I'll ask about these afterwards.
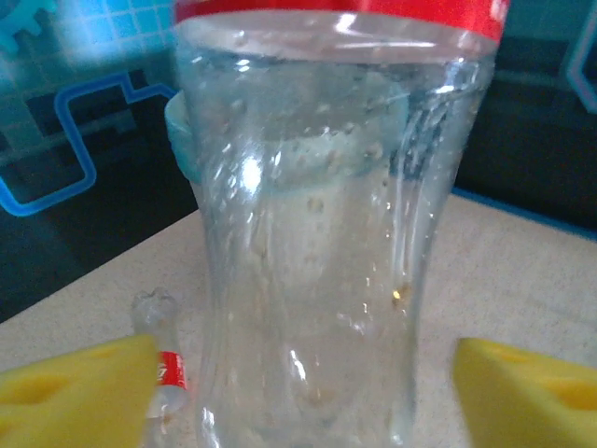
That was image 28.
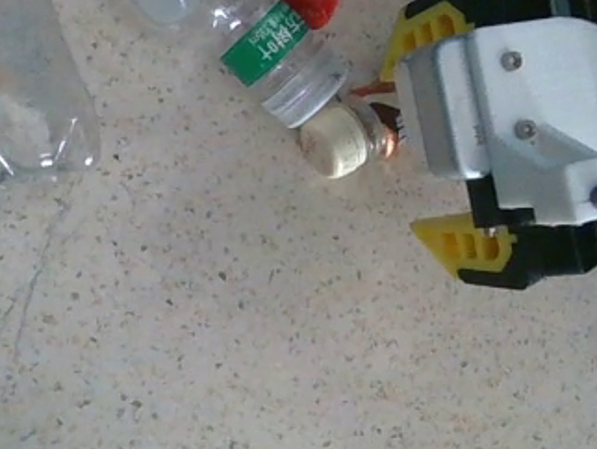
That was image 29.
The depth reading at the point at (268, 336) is 0.336 m.
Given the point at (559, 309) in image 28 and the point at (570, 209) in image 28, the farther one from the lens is the point at (570, 209) in image 28.
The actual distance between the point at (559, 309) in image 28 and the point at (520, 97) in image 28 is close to 0.358 m.
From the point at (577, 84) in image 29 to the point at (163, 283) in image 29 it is 0.187 m.
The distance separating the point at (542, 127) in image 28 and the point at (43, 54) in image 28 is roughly 0.777 m.
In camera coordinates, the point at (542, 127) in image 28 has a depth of 0.623 m.
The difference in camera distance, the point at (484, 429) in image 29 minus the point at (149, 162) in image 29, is 0.061 m.
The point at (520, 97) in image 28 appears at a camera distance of 0.623 m.
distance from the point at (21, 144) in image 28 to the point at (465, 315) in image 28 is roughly 0.663 m
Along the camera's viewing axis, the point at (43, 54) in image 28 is 0.477 m out.
